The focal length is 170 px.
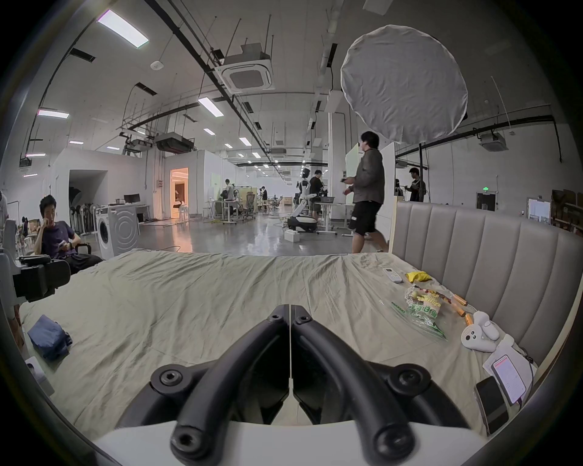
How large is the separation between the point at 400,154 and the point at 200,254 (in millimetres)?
10272

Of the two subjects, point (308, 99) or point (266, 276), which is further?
point (308, 99)

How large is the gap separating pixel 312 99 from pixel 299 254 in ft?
20.290

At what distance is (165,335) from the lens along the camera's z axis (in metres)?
0.325

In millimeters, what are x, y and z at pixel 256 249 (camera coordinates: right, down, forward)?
(-614, 276, 2913)

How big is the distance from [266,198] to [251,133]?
2.844 m

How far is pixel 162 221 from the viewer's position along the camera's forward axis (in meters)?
5.588

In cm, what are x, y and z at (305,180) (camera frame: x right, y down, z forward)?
(32.0, -125.1, 397.9)

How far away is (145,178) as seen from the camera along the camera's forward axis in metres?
5.418

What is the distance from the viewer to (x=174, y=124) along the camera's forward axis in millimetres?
5092

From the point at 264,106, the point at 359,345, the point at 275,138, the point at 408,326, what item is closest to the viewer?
the point at 359,345

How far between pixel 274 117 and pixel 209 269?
7.747 m

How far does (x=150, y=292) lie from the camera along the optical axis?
50.3 centimetres

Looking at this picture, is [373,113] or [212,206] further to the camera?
[212,206]

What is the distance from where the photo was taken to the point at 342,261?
0.924 metres

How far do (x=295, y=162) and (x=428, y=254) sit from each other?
7.277m

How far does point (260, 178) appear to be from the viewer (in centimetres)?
726.8

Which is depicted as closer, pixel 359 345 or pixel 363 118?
pixel 359 345

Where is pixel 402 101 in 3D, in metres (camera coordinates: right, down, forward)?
(0.687, -0.817, 0.714)

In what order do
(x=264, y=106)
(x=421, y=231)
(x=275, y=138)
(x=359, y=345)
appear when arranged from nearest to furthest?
(x=359, y=345)
(x=421, y=231)
(x=264, y=106)
(x=275, y=138)

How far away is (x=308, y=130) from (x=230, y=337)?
314.22 inches

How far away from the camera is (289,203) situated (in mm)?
7284

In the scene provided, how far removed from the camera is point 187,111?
16.156 ft
